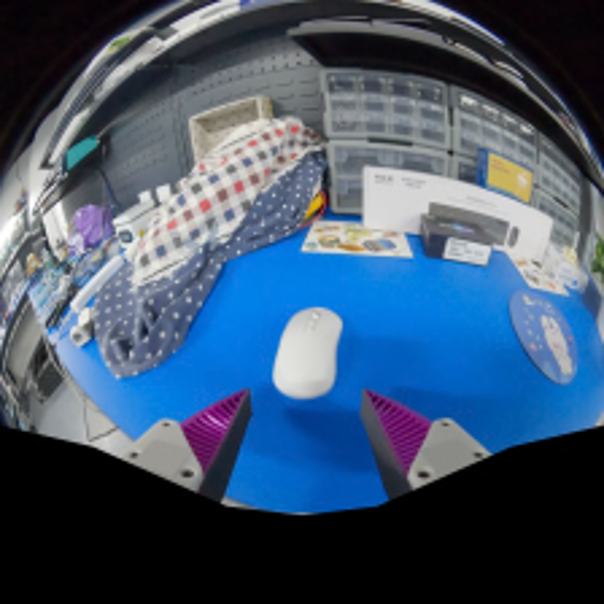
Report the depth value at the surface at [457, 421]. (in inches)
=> 6.8
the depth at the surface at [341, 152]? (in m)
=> 0.441
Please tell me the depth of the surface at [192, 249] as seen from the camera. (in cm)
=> 38.1
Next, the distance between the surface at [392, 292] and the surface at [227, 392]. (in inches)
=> 10.1
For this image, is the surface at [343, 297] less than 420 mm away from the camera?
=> yes
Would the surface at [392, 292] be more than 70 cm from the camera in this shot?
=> no
